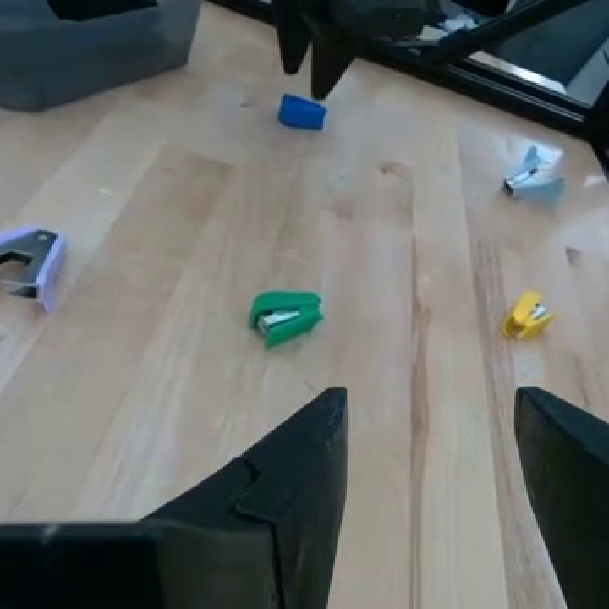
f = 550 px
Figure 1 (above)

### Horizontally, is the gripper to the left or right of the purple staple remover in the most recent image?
right

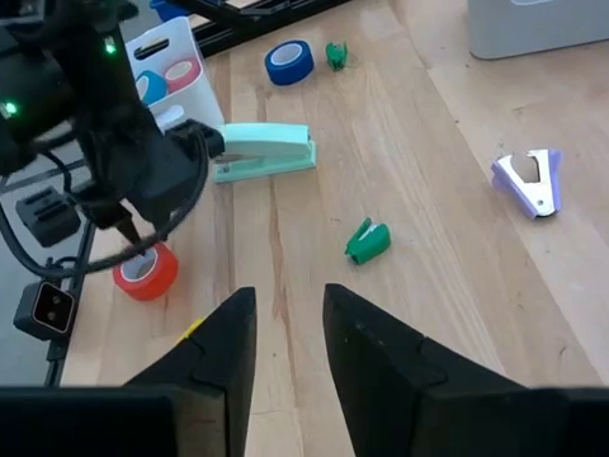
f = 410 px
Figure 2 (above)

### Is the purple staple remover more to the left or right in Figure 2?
right

